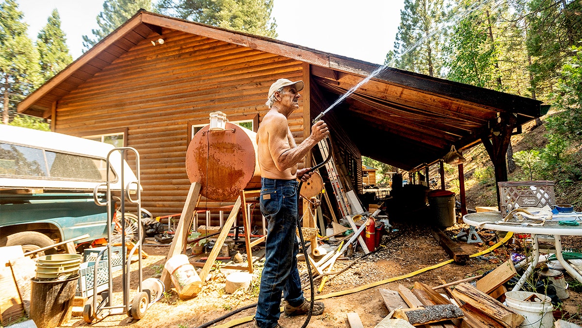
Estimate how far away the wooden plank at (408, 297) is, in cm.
269.1
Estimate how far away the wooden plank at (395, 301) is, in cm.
276.8
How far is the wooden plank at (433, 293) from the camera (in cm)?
269.9
